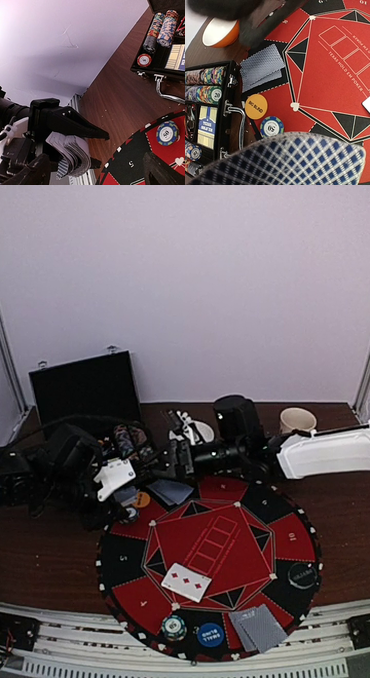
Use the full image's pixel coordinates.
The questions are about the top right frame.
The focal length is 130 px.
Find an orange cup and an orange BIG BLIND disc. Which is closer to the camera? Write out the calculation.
Orange cup: at (219, 32), depth: about 26.5 cm
Orange BIG BLIND disc: at (256, 106), depth: about 23.8 cm
Comparison: 23.8 < 26.5
Answer: orange BIG BLIND disc
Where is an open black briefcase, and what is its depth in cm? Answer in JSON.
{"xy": [232, 96], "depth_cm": 25.5}
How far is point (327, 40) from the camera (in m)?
0.23
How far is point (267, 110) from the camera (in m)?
0.23
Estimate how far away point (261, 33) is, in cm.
10.1
